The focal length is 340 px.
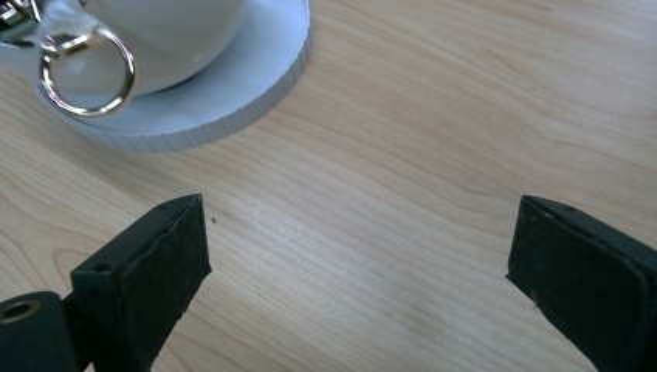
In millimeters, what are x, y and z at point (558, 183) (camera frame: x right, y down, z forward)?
(116, -1, 168)

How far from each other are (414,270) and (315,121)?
9.4cm

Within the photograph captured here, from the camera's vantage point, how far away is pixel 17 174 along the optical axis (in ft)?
0.578

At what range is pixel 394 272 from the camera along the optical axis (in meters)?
0.150

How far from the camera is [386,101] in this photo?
19.2 cm

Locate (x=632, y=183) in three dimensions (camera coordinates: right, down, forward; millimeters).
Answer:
(153, -1, 167)

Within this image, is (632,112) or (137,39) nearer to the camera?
(137,39)

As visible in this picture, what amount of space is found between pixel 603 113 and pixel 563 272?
0.538ft

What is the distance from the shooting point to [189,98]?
179 millimetres

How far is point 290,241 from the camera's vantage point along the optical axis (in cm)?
15.8

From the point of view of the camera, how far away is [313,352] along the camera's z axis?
137 millimetres

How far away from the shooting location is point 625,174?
0.556ft

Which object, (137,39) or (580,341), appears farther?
(137,39)

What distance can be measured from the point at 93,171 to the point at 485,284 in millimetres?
201

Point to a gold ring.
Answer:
(87, 73)

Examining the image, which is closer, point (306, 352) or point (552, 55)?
point (306, 352)

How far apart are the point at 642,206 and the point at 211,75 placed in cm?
22.9

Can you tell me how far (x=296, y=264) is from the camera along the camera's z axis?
0.502 ft
